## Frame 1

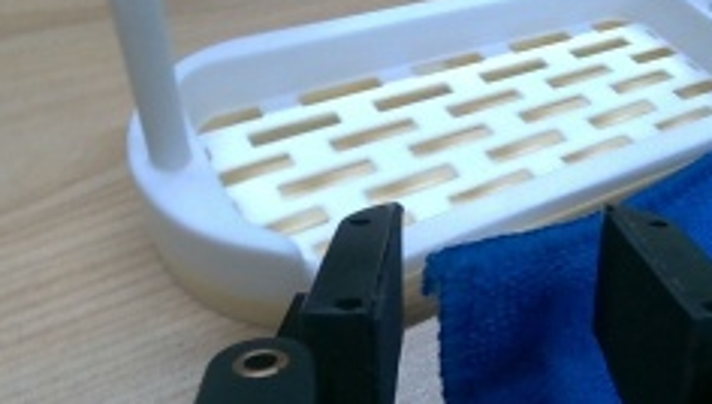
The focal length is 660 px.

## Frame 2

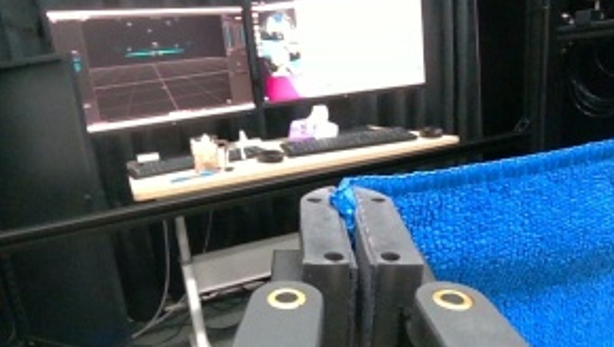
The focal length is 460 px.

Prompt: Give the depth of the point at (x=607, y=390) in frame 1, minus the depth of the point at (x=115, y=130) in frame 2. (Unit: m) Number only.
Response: -1.301

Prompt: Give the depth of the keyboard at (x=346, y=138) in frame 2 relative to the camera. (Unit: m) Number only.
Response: 1.537

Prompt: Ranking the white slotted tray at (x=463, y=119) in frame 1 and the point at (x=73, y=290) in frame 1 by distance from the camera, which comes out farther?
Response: white slotted tray at (x=463, y=119) in frame 1

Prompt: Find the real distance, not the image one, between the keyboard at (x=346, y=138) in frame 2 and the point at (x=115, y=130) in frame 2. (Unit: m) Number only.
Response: 0.729

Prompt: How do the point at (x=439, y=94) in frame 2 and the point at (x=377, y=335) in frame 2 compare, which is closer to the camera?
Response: point at (x=377, y=335) in frame 2

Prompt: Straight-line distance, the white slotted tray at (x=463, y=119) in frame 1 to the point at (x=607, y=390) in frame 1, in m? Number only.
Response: 0.079

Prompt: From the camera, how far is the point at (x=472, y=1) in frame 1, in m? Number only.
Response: 0.178

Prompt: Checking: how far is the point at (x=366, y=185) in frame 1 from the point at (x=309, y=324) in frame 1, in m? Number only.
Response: 0.076

